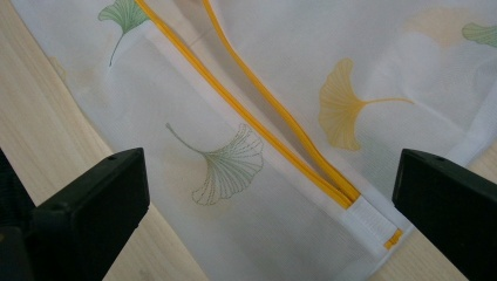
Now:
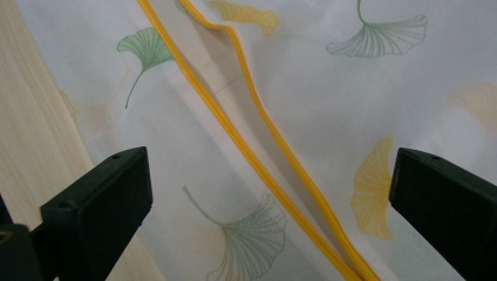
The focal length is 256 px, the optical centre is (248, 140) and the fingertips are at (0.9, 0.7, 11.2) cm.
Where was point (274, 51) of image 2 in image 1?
[239, 1]
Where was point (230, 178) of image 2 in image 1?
[208, 114]
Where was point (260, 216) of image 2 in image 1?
[239, 143]
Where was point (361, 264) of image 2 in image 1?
[336, 175]
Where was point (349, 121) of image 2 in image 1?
[311, 50]
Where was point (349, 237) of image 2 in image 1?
[323, 153]
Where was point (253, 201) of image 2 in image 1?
[231, 132]
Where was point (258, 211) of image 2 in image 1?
[236, 139]
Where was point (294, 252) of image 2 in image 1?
[272, 170]
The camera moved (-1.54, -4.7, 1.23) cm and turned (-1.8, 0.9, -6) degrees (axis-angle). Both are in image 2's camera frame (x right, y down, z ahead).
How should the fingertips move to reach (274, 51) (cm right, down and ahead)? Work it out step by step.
In image 1: (239, 1)
Lens distortion: small
Corrected for the turn = (239, 1) rotated by (1.8, -0.9, 6) degrees = (250, -10)
Parallax in y = -10 − 51 = -61 px
Pixels from centre = -10 − 140 = -150 px
Depth = (focal length × move down − pixels from centre × move ahead) / parallax = (256 × (-4.7) − (-150) × 1.23) / (-61) = (-1203.2 − (-184.5)) / (-61) = -1018.7 / (-61) = 16.7 cm
Right of the camera = (x − centre x) × depth / focal length = (274 − 248) × 16.7 / 256 = 1.7 cm
Down from the camera = (y − centre y) × depth / focal length = (51 − 140) × 16.7 / 256 = -5.8 cm
Offset = (right, down, depth) − fingertips = (1.7, -5.8, 16.7) − (0.9, 0.7, 11.2) = (0.8, -6.5, 5.5) cm
If I closed now, would that point be between the fingertips? no
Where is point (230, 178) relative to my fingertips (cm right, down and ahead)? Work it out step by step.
In image 1: (208, 114)
Lens distortion: small
Corrected for the turn = (208, 114) rotated by (1.8, -0.9, 6) degrees = (207, 102)
Parallax in y = 102 − 178 = -76 px
Pixels from centre = 102 − 140 = -38 px
Depth = (focal length × move down − pixels from centre × move ahead) / parallax = (256 × (-4.7) − (-38) × 1.23) / (-76) = (-1203.2 − (-46.74)) / (-76) = -1156.46 / (-76) = 15.2 cm
Right of the camera = (x − centre x) × depth / focal length = (230 − 248) × 15.2 / 256 = -1.1 cm
Down from the camera = (y − centre y) × depth / focal length = (178 − 140) × 15.2 / 256 = 2.3 cm
Offset = (right, down, depth) − fingertips = (-1.1, 2.3, 15.2) − (0.9, 0.7, 11.2) = (-2.0, 1.6, 4.0) cm
If I closed now, would that point be between the fingertips? no
